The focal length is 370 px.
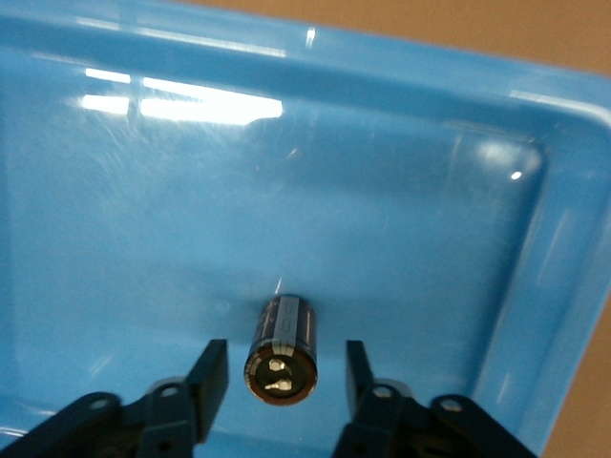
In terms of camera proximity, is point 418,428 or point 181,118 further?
point 181,118

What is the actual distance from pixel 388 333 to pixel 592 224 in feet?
0.340

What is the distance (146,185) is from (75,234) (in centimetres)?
4.6

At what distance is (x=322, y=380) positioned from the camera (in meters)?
0.203

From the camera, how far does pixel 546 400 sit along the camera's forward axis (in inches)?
6.77

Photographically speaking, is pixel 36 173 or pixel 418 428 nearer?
pixel 418 428

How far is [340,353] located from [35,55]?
0.201 m

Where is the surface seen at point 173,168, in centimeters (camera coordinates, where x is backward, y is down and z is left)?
(-17.4, -3.1, 6.4)

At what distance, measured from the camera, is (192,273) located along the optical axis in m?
0.188

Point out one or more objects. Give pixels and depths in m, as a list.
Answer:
- blue tray (554, 238): 0.167 m
- capacitor (283, 348): 0.147 m

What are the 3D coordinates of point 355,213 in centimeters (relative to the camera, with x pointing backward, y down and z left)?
(-17.7, -0.9, -2.2)

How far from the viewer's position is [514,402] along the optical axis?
182 mm

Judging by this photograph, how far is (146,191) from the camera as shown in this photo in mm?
177

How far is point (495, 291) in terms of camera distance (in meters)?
0.186

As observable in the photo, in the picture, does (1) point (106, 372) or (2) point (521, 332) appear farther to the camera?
(1) point (106, 372)

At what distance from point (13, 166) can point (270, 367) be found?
156 millimetres

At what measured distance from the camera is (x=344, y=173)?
0.565ft

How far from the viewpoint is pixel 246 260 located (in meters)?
0.185
